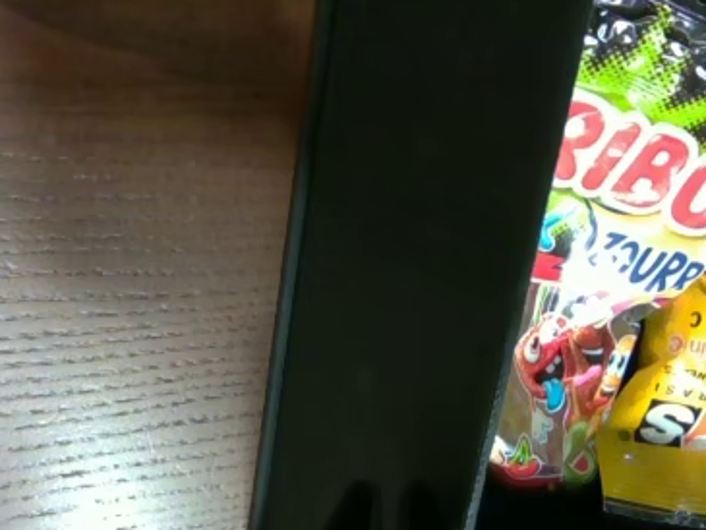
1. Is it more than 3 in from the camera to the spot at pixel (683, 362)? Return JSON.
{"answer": true}
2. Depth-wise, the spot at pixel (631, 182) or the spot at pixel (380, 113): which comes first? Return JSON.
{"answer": "spot at pixel (380, 113)"}
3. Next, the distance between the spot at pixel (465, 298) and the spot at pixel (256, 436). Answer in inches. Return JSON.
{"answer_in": 3.7}
